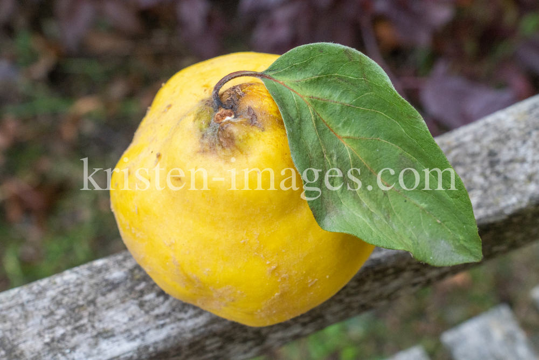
Prompt: How far does the dark red leaf at 460,97 lie from the point of view of this shot?
Response: 39.1 centimeters or so.

Prompt: How much is the distance from the dark red leaf at 460,97 to the green leaf at 368,143?
Response: About 19.5 centimeters, straight-line.

Prompt: Where along the depth axis is pixel 161,307, counting from the camera?
Response: Somewhere near 28.9 centimeters.

Prompt: depth of the green leaf at 368,143
Response: It's roughly 21.5 centimeters from the lens.

